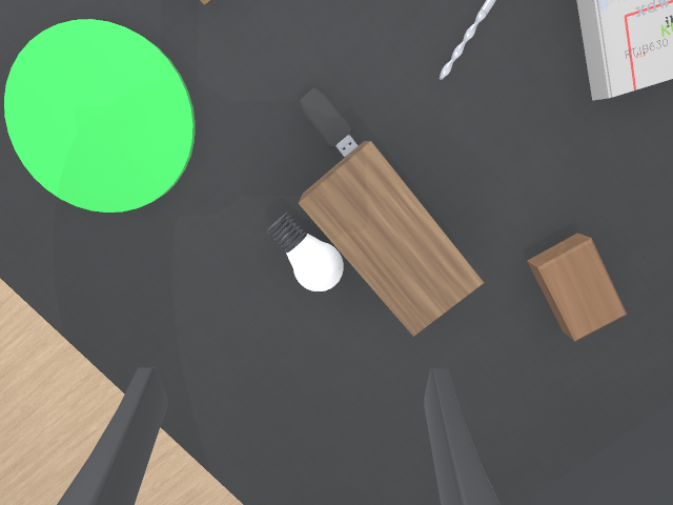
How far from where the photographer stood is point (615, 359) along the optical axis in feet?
0.81

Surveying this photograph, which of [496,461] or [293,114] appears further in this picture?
[496,461]

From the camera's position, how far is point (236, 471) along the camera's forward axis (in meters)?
0.26

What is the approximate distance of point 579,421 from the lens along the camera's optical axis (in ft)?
0.84

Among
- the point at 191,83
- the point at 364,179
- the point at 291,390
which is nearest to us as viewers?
the point at 364,179

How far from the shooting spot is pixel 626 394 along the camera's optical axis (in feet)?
0.83

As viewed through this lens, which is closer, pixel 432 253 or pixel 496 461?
pixel 432 253

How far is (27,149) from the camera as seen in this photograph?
0.21 m

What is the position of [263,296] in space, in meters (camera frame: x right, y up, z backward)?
(-0.038, -0.023, -0.236)

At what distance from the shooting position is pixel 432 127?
0.22 m

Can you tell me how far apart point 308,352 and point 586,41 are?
0.656 feet

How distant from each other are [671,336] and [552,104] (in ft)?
0.47

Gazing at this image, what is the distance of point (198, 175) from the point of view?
0.22 m

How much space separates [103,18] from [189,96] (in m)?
0.05

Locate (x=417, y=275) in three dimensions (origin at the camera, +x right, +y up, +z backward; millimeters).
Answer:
(35, -10, -197)

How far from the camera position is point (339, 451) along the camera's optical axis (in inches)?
10.19

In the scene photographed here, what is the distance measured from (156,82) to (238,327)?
125mm
